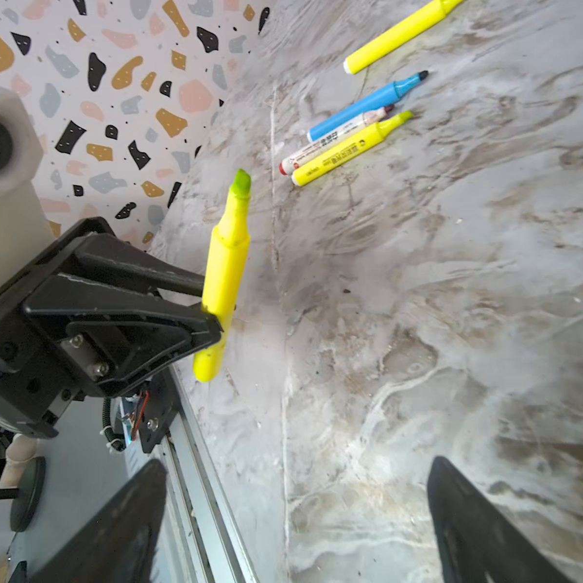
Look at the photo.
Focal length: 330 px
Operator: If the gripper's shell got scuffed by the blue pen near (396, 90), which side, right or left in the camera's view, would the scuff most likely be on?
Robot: Right.
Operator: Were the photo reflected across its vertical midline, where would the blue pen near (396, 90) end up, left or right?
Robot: Left.
